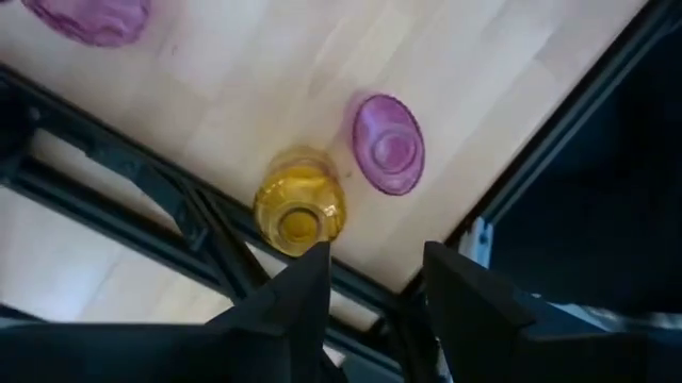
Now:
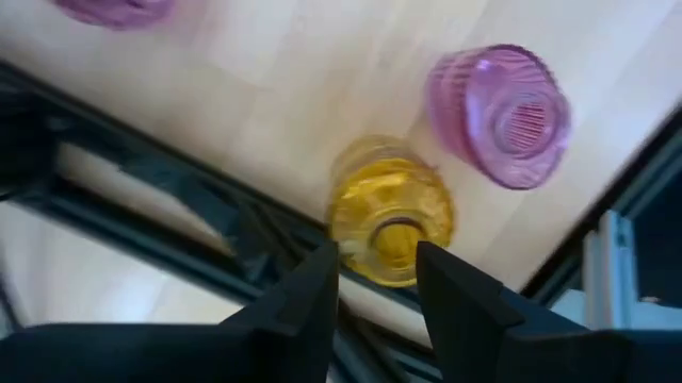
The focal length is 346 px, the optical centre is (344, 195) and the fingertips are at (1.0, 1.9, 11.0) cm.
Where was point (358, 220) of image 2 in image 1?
[273, 207]
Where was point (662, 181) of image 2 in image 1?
[514, 197]
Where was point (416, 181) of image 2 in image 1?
[316, 183]
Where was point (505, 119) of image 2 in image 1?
[383, 146]
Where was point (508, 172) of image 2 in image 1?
[383, 182]
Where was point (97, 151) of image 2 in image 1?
[69, 139]
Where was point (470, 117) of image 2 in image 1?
[360, 142]
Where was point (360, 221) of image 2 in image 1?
[274, 208]
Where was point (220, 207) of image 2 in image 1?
[171, 192]
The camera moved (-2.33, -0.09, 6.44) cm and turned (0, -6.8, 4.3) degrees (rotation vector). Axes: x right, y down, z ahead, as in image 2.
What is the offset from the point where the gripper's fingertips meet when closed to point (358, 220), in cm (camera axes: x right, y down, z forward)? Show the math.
In image 1: (273, 207)
Lens distortion: small
Corrected for the turn = (273, 207) rotated by (0, 6.8, -4.3) degrees = (316, 210)
Parallax in x = 316 - 358 = -42 px
Pixels from centre = 316 - 344 = -28 px
Depth = (focal length * move right - pixels from centre * move ahead) / parallax = (346 * (-2.33) - (-28) * 6.44) / (-42) = (-806.18 - (-180.32)) / (-42) = -625.86 / (-42) = 14.9 cm
Right of the camera = (x - centre x) * depth / focal length = (358 - 344) * 14.9 / 346 = 0.6 cm
Down from the camera = (y - centre y) * depth / focal length = (220 - 195) * 14.9 / 346 = 1.1 cm
Offset = (right, down, depth) - fingertips = (0.6, 1.1, 14.9) - (1.0, 1.9, 11.0) = (-0.4, -0.8, 3.9) cm
Would closing now pinch that exact spot? no
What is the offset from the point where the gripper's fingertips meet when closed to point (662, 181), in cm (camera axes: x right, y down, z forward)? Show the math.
In image 1: (514, 197)
Lens distortion: small
Corrected for the turn = (514, 197) rotated by (0, 6.8, -4.3) degrees = (568, 182)
Parallax in x = 568 - 662 = -94 px
Pixels from centre = 568 - 344 = 224 px
Depth = (focal length * move right - pixels from centre * move ahead) / parallax = (346 * (-2.33) - 224 * 6.44) / (-94) = (-806.18 - 1442.56) / (-94) = -2248.74 / (-94) = 23.9 cm
Right of the camera: about 22.3 cm
Down from the camera: about -1.0 cm
Offset = (right, down, depth) - fingertips = (22.3, -1.0, 23.9) - (1.0, 1.9, 11.0) = (21.3, -2.9, 12.9) cm
Would closing now pinch that exact spot? no
